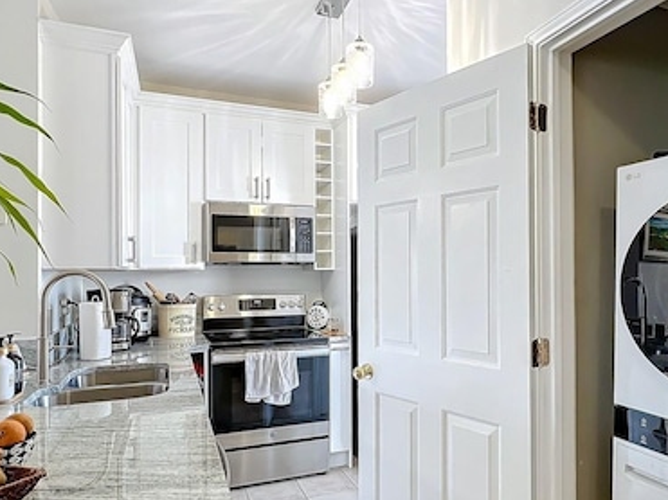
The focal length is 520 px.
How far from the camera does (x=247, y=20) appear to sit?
101 inches

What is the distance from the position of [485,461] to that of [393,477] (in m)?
0.48

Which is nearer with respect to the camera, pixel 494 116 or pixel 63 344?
pixel 494 116

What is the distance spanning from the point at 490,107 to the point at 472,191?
0.88ft

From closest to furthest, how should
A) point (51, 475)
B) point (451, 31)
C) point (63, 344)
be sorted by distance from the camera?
point (51, 475)
point (451, 31)
point (63, 344)

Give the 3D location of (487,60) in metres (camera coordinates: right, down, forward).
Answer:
(0.49, -0.60, 1.65)

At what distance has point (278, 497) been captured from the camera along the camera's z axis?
2.90 metres

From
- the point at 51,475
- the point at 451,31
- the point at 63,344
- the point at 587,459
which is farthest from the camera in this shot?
the point at 63,344

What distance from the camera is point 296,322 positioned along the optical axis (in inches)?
143

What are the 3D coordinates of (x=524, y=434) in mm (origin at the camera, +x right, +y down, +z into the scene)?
(570, 549, 1476)

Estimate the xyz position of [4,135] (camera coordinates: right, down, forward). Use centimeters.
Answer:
(-134, -46, 225)

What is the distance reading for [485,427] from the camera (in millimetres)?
1599

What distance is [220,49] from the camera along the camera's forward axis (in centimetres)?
291

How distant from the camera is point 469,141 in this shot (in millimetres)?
1691

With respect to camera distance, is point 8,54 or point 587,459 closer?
point 587,459

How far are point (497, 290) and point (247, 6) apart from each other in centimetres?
173

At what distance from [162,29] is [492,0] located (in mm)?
1680

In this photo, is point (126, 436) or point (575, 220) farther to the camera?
point (575, 220)

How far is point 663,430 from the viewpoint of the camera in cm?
124

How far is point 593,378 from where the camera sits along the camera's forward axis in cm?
161

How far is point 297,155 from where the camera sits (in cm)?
354

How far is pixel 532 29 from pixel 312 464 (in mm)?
2676

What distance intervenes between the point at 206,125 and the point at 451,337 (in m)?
2.26
